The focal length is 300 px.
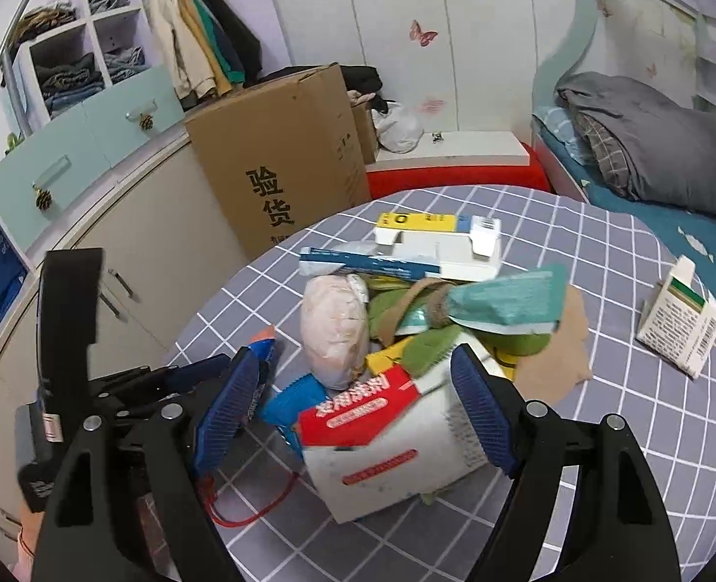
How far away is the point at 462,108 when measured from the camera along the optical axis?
45.00 inches

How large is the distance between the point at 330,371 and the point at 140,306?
30.08 inches

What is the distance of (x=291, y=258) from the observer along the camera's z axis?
1.006 ft

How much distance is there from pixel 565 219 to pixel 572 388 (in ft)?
0.625

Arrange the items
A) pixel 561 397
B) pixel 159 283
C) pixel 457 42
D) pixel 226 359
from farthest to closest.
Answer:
pixel 457 42 → pixel 159 283 → pixel 226 359 → pixel 561 397

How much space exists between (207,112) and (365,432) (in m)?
0.895

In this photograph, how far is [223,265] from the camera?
1.012 meters

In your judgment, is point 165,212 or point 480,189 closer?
point 480,189

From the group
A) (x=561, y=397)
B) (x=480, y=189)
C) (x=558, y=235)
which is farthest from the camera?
(x=480, y=189)

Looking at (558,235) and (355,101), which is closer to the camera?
(558,235)

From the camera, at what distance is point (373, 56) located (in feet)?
3.404

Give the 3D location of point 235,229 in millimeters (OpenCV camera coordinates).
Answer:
(-442, -217, 1020)

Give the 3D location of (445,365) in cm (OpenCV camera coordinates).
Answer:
(4.2, 3.6, 14.0)

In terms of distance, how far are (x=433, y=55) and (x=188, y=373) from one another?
1.400 meters

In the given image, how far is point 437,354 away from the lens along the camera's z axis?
0.471 ft

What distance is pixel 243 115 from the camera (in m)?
0.674

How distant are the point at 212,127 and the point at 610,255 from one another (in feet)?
3.069

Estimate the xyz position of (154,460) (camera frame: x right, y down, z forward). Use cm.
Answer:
(-4.8, 4.2, 5.2)

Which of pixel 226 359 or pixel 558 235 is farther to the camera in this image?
pixel 558 235

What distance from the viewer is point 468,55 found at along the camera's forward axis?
37.11 inches

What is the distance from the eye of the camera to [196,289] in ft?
2.926

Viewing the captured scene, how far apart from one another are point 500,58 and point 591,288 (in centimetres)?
128.8

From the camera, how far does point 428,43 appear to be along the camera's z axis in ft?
3.097
